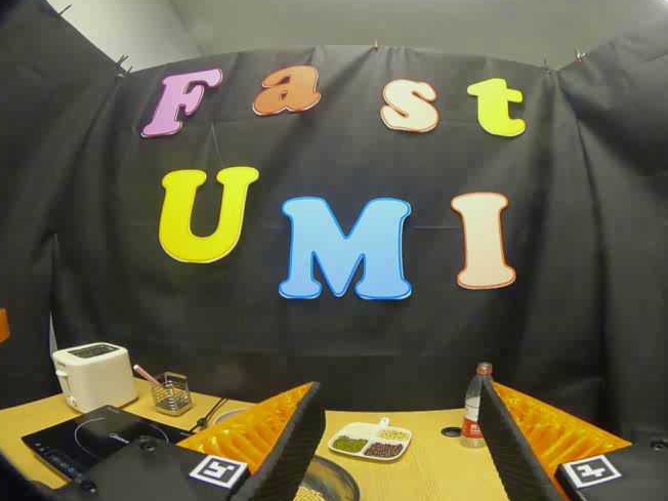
Has point 642,221 got more than 0.26 m of space between it and the camera? Answer yes or no.
=> yes
Has point 257,184 got more than 0.5 m of space between it and the camera? Answer yes or no.
=> yes
Has point 350,288 got more than 0.3 m of space between it and the camera? Answer yes or no.
=> yes
Has point 152,382 got more than 1.5 m of space between it and the camera? Answer yes or no.
=> no
